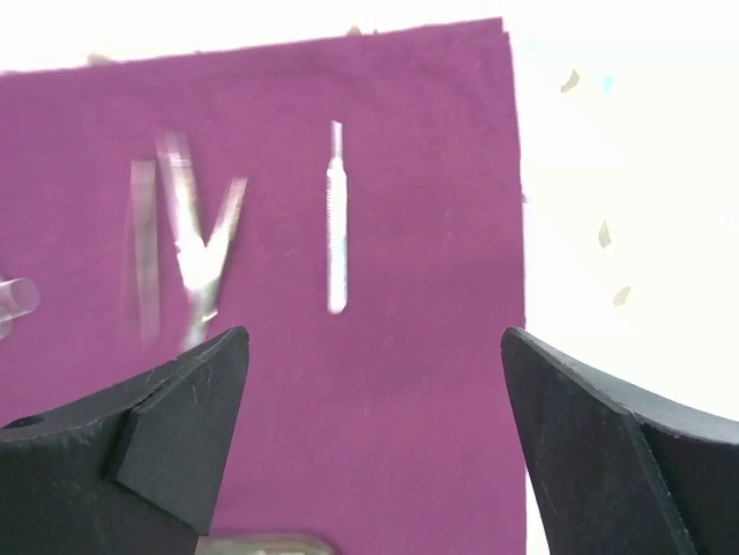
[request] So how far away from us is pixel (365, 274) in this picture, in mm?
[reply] About 318 millimeters.
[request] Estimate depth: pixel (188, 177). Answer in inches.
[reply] About 12.6 inches.
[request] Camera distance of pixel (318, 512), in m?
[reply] About 0.351 meters.
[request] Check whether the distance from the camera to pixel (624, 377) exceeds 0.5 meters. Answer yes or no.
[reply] No.
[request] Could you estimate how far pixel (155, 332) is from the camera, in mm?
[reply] About 343 millimeters.
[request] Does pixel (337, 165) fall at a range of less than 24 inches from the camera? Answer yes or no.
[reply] Yes.
